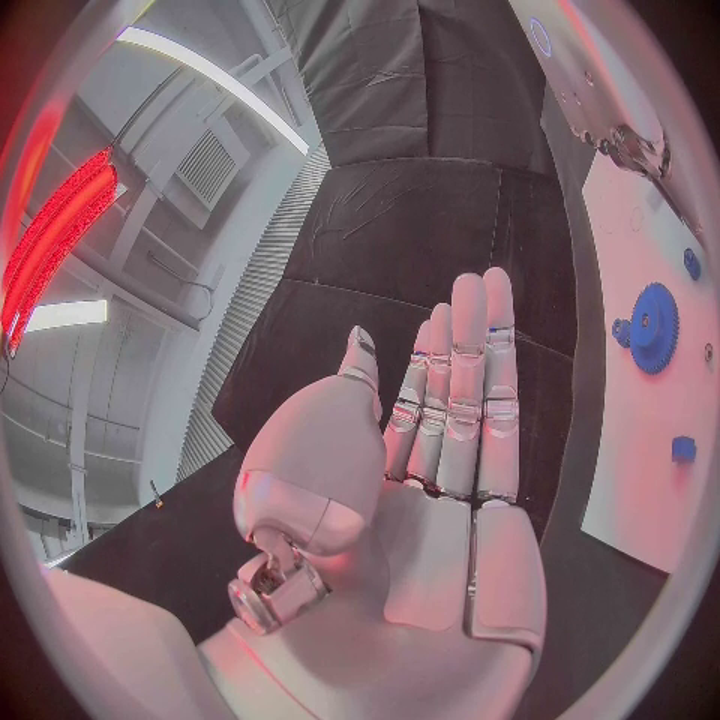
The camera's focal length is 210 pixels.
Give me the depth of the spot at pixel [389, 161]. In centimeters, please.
105.1 cm

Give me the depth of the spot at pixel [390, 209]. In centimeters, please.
92.4 cm

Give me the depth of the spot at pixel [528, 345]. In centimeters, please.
53.5 cm

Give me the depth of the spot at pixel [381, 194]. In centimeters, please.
98.6 cm

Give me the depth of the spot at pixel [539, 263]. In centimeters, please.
56.4 cm

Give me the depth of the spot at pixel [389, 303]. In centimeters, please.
78.1 cm

